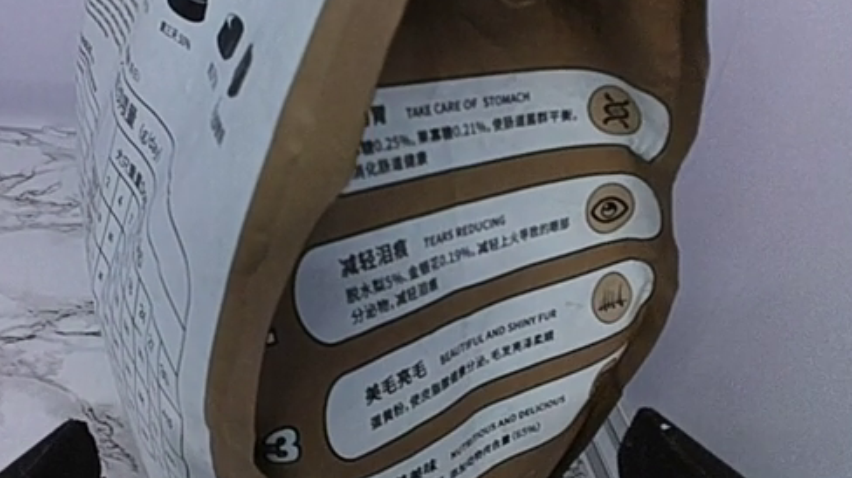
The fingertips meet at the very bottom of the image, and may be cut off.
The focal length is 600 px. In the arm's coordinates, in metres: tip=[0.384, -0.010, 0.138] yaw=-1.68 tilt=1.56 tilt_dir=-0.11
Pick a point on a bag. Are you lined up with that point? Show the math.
Bag: at (480, 47)
Where the gripper would land if lowered vertically: (362, 462)
Offset right in the image ~ 0.016 m
Offset up in the image ~ 0.048 m
Image right, in the arm's axes = (cos(yaw), sin(yaw)) = (cos(-1.68), sin(-1.68)) = (-0.109, -0.994)
Image up, in the arm's axes = (-sin(yaw), cos(yaw)) = (0.994, -0.109)
Move = offset right * image right + offset up * image up = 0.016 * (-0.109, -0.994) + 0.048 * (0.994, -0.109) = (0.046, -0.021) m
New position = tip + move = (0.384, -0.010) + (0.046, -0.021) = (0.430, -0.031) m
Length of the move = sqrt(0.046**2 + (-0.021)**2) = 0.051 m
Lined up (within 0.02 m)? 0.051 >= 0.02, so no
